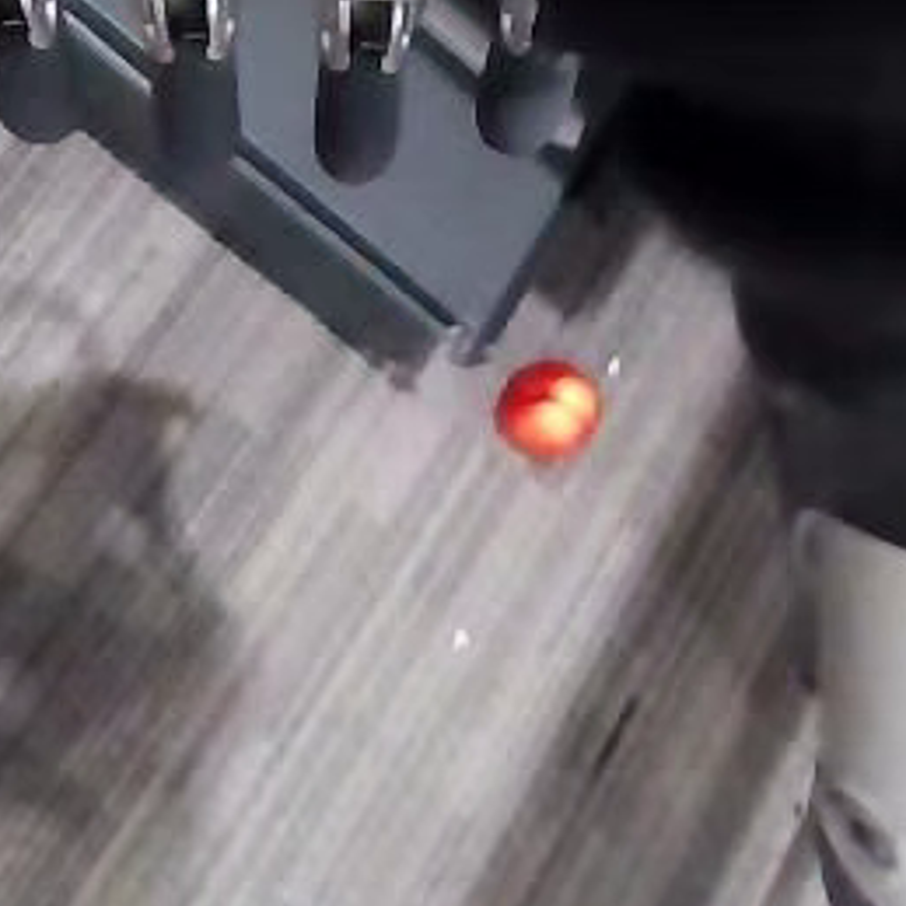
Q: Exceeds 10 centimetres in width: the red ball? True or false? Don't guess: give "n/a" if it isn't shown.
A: False.
